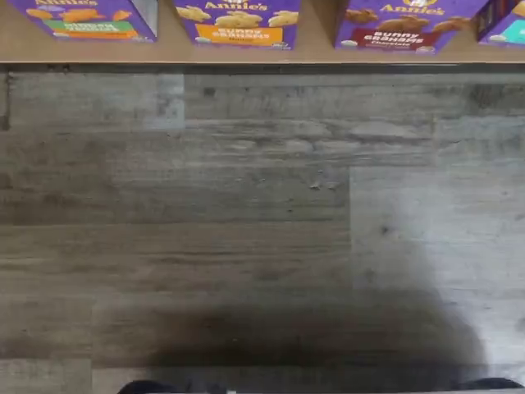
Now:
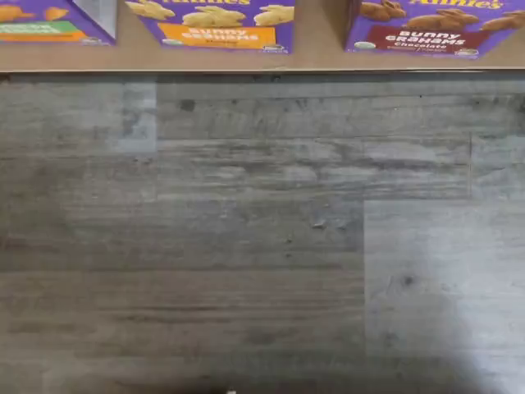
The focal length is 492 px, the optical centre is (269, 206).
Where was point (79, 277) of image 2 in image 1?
[123, 228]
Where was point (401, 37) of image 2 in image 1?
[376, 36]
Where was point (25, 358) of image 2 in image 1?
[77, 294]
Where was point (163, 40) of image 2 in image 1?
[196, 38]
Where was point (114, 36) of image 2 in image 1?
[156, 35]
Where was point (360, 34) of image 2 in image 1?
[345, 34]
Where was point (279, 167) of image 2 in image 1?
[282, 141]
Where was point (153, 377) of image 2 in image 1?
[182, 308]
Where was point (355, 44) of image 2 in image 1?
[342, 42]
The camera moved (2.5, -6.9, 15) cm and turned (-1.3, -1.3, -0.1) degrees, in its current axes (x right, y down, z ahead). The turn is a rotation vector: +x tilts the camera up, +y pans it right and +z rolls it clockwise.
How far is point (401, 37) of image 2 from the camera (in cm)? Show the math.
Match in image 1: (376, 36)
Lens distortion: small
With the camera's turn undone = (376, 36) rotated by (1.3, 1.3, 0.1) degrees = (389, 23)
Parallax in y = 23 - 37 = -14 px
Pixels from centre = 23 - 206 = -183 px
Depth = (focal length * move down - pixels from centre * move ahead) / parallax = (492 * (-6.9) - (-183) * 15) / (-14) = (-3394.8 - (-2745)) / (-14) = -649.8 / (-14) = 46.4 cm
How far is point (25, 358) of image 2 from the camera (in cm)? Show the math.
Match in image 1: (77, 294)
Lens distortion: small
With the camera's turn undone = (77, 294) rotated by (1.3, 1.3, 0.1) degrees = (90, 282)
Parallax in y = 282 - 358 = -76 px
Pixels from centre = 282 - 206 = 76 px
Depth = (focal length * move down - pixels from centre * move ahead) / parallax = (492 * (-6.9) - 76 * 15) / (-76) = (-3394.8 - 1140) / (-76) = -4534.8 / (-76) = 59.7 cm
